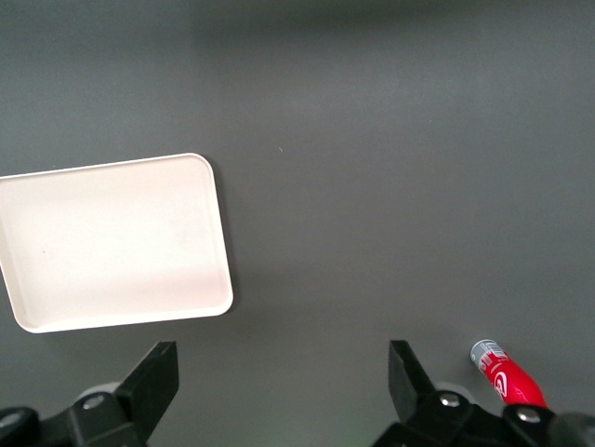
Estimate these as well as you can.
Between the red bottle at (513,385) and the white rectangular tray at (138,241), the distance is 604 mm.
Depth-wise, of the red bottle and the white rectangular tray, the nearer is the red bottle.
